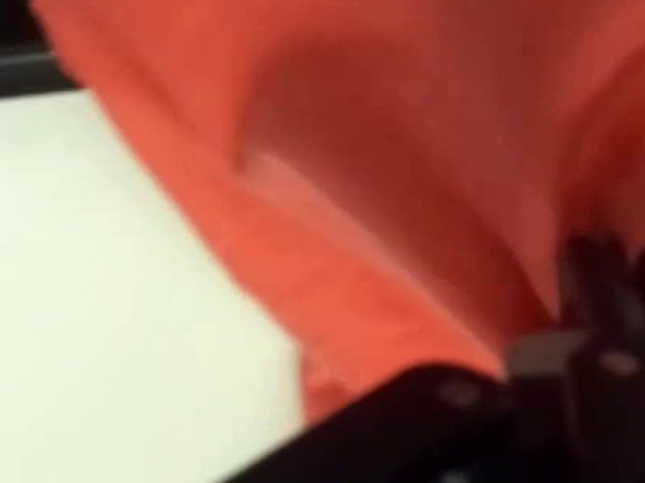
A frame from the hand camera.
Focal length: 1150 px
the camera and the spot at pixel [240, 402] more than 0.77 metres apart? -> no
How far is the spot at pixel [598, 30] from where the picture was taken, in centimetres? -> I'd estimate 15.7 centimetres.
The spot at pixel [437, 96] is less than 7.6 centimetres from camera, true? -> no
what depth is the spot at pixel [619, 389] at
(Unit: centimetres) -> It's 11.9 centimetres away.
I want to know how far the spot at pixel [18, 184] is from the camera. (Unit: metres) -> It's about 0.302 metres away.
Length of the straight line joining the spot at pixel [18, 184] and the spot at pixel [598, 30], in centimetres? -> Approximately 18.7 centimetres.
